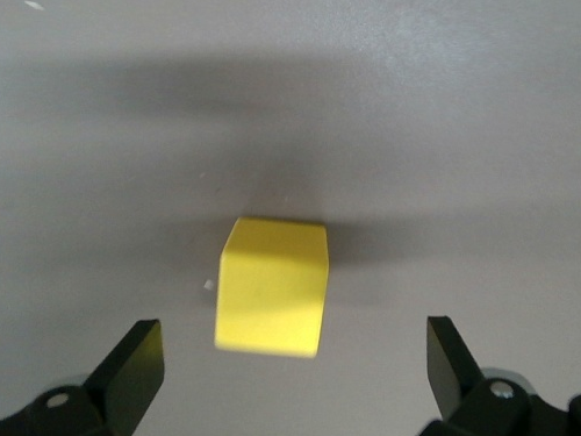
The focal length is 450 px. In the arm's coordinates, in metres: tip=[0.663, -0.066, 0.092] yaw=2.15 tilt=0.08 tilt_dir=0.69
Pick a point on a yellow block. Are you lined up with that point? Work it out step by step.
Yellow block: pixel (273, 270)
Where the gripper would land: (299, 271)
Offset right in the image ≈ -0.012 m
Offset up in the image ≈ 0.001 m
Image right, in the arm's axes = (cos(yaw), sin(yaw)) = (cos(2.15), sin(2.15)) = (-0.547, 0.837)
Image up, in the arm's axes = (-sin(yaw), cos(yaw)) = (-0.837, -0.547)
Move = offset right * image right + offset up * image up = -0.012 * (-0.547, 0.837) + 0.001 * (-0.837, -0.547) = (0.006, -0.011) m
Target = tip + move = (0.663, -0.066) + (0.006, -0.011) = (0.669, -0.077) m
Length of the move = sqrt(0.006^2 + (-0.011)^2) = 0.013 m
Lined up (within 0.02 m)? 0.013 < 0.02, so yes
